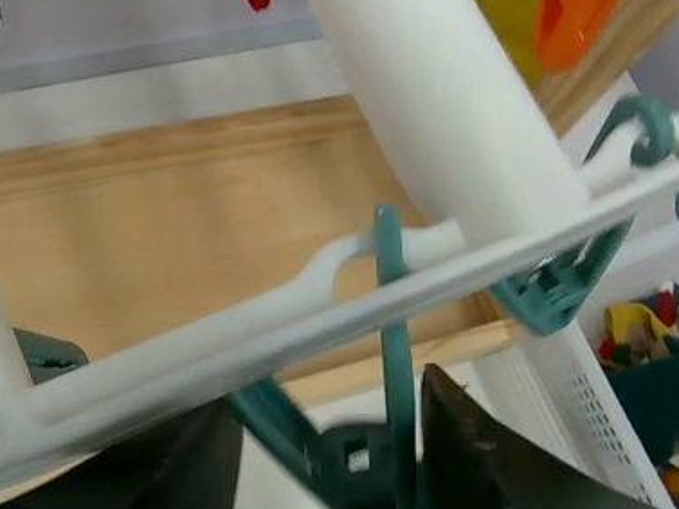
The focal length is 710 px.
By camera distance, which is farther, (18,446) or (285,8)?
(285,8)

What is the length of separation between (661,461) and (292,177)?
1.197 feet

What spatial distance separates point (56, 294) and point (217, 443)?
1.449 feet

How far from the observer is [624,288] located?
0.58 metres

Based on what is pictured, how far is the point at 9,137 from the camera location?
1.865 feet

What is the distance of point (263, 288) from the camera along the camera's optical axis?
56.1cm

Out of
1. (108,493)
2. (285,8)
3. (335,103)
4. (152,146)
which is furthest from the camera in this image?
(285,8)

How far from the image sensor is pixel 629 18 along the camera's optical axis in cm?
36.2

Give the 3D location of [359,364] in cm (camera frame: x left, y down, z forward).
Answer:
(-1.4, 7.9, 50.4)

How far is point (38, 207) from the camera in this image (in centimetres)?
54.4

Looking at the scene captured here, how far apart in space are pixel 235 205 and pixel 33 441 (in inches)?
19.79

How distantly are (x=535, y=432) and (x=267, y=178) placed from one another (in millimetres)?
305

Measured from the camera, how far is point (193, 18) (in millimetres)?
637

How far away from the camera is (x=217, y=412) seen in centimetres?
12.2

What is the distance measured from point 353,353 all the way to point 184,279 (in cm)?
14.6

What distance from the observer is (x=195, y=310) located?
54.1 cm

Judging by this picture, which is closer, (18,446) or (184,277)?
(18,446)

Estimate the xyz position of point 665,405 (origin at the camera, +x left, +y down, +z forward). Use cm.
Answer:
(-23.5, 10.9, 50.5)

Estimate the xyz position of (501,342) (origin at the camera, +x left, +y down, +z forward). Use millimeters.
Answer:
(-124, 68, 541)

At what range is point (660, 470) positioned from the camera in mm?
537

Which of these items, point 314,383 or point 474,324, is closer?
point 314,383

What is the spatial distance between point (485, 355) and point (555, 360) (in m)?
0.06

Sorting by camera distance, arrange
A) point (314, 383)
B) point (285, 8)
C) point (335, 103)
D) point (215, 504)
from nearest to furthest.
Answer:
point (215, 504)
point (314, 383)
point (335, 103)
point (285, 8)
